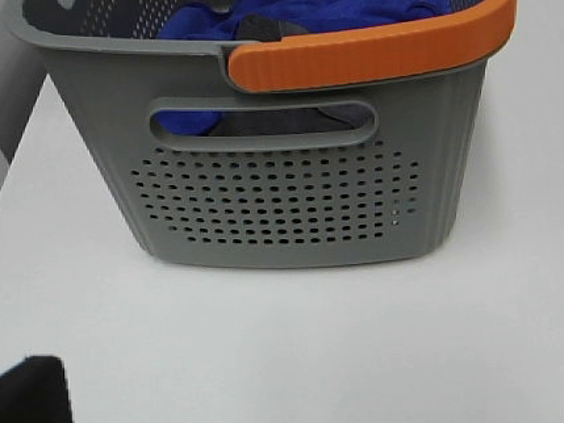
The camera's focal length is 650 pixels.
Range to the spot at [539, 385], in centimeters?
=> Roughly 37.5 centimeters
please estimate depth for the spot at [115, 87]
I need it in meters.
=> Roughly 0.336 meters
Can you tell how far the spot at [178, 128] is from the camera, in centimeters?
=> Roughly 46.6 centimeters
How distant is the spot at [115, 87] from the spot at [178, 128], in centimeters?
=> Roughly 13.0 centimeters
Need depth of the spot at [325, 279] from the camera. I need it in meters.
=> Roughly 0.444 meters
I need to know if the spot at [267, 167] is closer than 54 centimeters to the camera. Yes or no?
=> Yes
